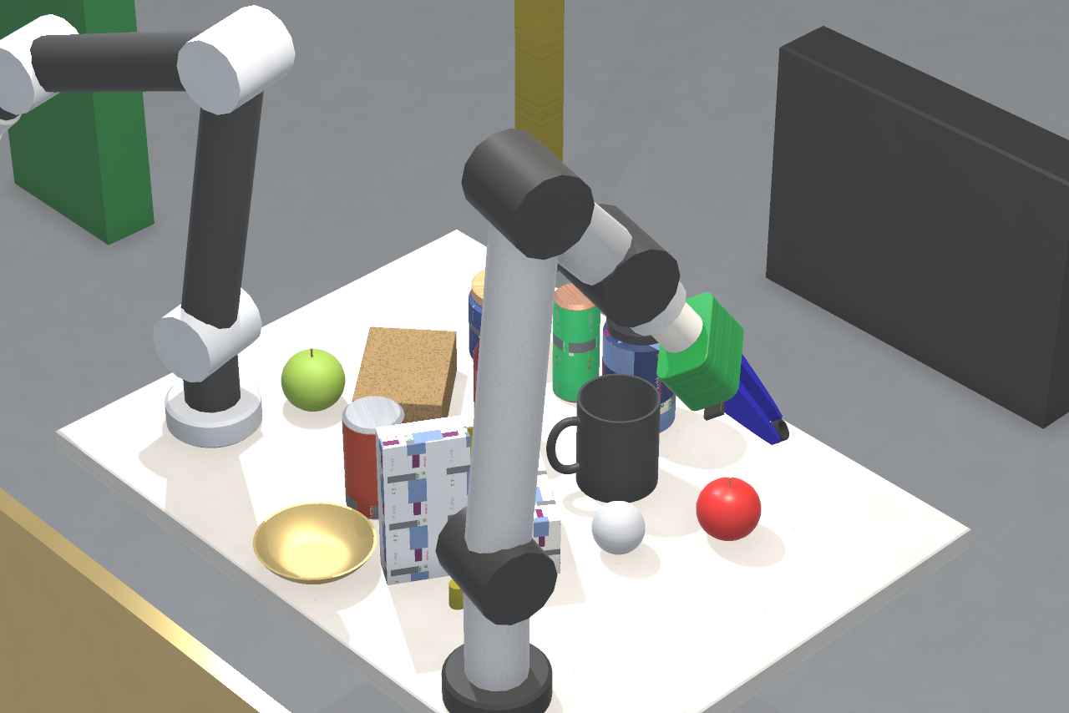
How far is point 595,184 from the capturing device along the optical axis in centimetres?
473.0

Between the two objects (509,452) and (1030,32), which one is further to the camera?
(1030,32)

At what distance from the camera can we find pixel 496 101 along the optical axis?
16.263ft

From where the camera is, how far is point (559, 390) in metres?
3.181

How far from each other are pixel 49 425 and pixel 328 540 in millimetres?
1301

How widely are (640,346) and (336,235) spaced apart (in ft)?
5.289

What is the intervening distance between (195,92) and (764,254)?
186.6 cm

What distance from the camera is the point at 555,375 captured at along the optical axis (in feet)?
10.420

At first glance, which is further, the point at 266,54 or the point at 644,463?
the point at 644,463

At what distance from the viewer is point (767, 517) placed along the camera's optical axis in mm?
3018

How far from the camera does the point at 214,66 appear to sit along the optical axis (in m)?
2.803

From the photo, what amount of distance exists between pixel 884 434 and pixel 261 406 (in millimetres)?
1304

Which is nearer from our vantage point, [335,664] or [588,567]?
[588,567]

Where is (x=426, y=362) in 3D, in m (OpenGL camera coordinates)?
(-0.122, -0.007, -3.155)

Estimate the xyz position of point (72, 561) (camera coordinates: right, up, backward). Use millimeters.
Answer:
(-440, -195, -2670)

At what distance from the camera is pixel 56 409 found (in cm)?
420.7

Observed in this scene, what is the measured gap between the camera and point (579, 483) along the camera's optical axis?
305.6 centimetres

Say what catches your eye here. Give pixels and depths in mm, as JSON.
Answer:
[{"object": "cap", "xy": [455, 596], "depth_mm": 2882}, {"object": "ball", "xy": [618, 528], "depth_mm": 2929}]
